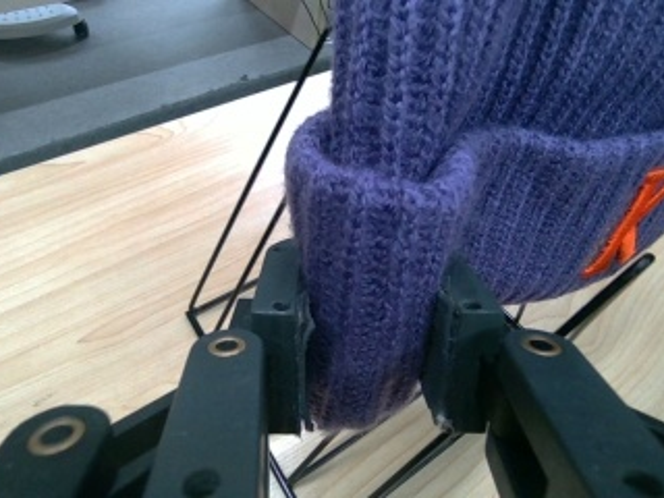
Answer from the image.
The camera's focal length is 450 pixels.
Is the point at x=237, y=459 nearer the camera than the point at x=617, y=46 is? Yep.
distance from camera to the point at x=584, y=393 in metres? 0.061 m.
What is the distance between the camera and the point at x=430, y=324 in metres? 0.085 m.
